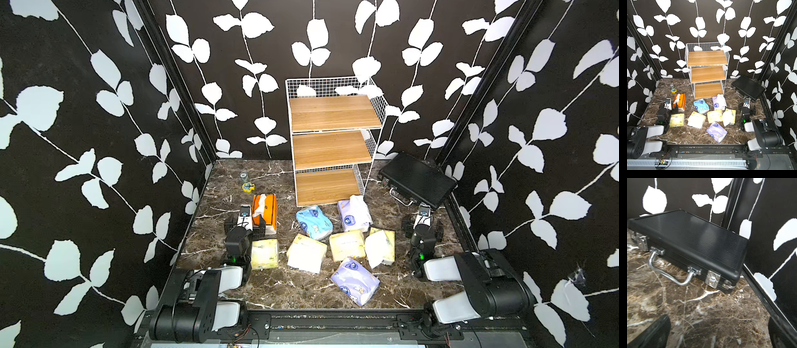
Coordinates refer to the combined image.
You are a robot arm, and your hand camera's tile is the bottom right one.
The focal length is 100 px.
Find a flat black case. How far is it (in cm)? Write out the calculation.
Pixel: (697, 242)
Endpoints: (627, 223), (740, 274)
Apparent size = √((740 − 627)² + (274 − 223)²) = 124 px
Physical size ≈ 29.0 cm
Distance = focal length × physical size / apparent size = 100 × 29.0 / 124 = 23.4 cm
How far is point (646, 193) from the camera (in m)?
0.342
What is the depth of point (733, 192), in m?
0.446
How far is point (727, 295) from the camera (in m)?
0.237
